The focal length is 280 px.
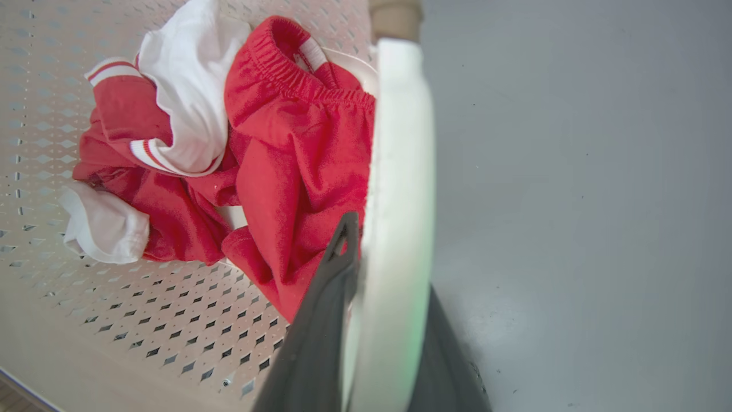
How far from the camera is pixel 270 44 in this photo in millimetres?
185

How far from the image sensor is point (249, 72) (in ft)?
0.61

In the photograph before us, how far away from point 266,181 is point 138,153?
0.09 metres

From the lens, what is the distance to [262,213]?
0.558 feet

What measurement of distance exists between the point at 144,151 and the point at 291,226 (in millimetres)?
106

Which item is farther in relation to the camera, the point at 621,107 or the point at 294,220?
the point at 621,107

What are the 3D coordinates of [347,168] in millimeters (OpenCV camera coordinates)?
(-11, -22, 186)

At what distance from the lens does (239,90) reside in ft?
0.62

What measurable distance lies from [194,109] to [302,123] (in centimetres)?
8.0

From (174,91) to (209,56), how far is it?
0.112ft

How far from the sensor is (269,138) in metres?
0.18

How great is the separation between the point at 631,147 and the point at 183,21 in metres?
0.46

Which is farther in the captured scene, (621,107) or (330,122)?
(621,107)

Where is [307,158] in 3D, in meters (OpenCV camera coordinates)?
(-0.036, -0.027, 0.175)

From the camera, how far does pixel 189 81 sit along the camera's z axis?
0.19 meters

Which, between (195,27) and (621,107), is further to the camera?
(621,107)

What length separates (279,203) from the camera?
0.547 feet

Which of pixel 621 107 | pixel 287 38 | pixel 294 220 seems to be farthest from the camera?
pixel 621 107

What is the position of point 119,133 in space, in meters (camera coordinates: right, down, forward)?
(-0.160, -0.045, 0.178)

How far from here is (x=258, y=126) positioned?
0.18 metres

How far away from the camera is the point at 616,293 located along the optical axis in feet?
1.03

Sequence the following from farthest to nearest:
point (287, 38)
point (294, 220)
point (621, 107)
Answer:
point (621, 107)
point (287, 38)
point (294, 220)

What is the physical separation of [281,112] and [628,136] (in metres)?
0.39
